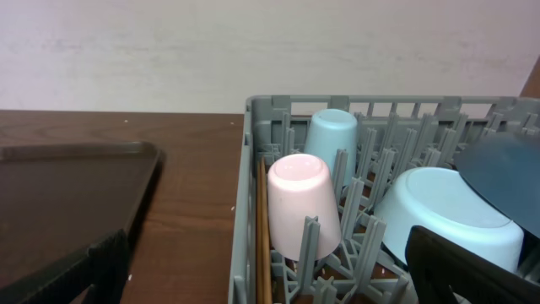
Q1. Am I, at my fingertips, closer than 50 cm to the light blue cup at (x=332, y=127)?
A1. yes

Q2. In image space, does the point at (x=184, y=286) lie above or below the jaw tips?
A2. below

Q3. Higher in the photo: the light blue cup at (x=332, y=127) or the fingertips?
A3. the light blue cup at (x=332, y=127)

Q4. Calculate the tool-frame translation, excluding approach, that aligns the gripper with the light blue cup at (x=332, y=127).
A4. right 7.6 cm, down 3.8 cm

